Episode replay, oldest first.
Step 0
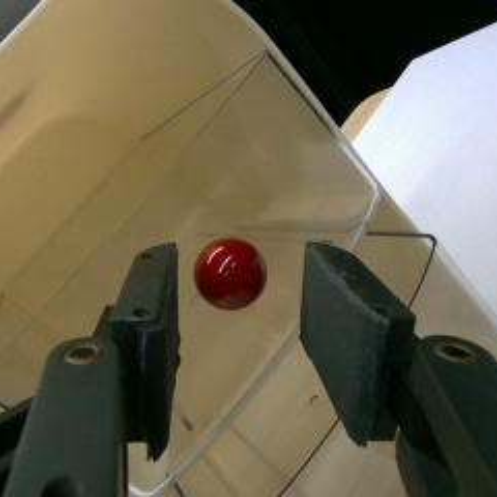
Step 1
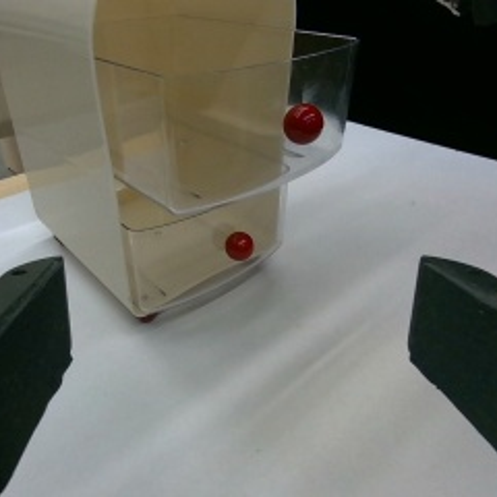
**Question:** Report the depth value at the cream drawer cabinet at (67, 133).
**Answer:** Roughly 24.5 cm.

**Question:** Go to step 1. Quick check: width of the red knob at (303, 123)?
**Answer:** Something like 1.7 cm.

